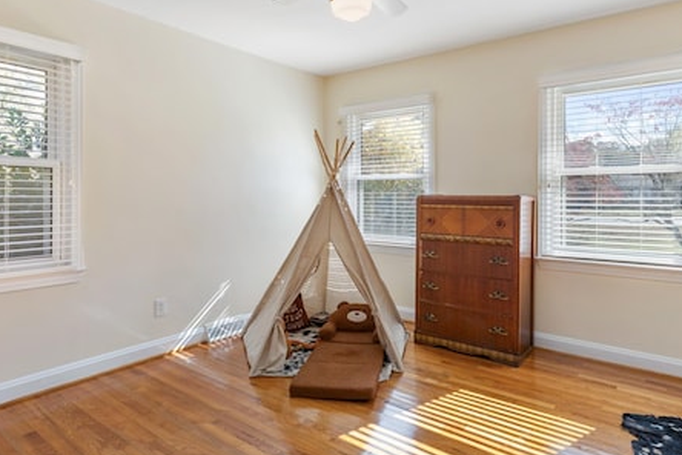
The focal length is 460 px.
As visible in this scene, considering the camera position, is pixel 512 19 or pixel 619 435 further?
pixel 512 19

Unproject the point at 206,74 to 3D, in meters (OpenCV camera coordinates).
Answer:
(-1.11, -1.26, 3.72)

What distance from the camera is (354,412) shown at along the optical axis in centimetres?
269

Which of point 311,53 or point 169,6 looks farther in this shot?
point 311,53

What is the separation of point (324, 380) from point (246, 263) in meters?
1.59

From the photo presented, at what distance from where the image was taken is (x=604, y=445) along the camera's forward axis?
2.37 metres

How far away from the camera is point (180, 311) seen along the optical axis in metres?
3.68

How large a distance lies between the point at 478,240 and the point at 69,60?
3047mm

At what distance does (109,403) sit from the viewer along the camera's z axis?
2.79 metres

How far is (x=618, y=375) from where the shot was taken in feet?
10.5

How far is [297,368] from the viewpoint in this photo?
329 centimetres

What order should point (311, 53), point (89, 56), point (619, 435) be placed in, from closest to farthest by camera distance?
point (619, 435), point (89, 56), point (311, 53)

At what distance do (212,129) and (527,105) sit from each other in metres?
2.55

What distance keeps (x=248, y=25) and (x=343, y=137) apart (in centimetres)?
169

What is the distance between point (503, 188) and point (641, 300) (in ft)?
4.00

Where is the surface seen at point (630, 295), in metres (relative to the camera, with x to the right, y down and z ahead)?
(2.00, 0.46, 3.29)

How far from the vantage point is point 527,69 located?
3583 millimetres

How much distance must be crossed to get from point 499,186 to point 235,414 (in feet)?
8.53

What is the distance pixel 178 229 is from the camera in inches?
143

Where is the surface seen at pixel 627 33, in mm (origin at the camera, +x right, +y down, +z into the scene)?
(1983, -1351, 3140)

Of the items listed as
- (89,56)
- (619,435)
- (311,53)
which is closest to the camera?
(619,435)

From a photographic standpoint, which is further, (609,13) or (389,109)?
(389,109)

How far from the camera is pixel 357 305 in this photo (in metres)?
3.80
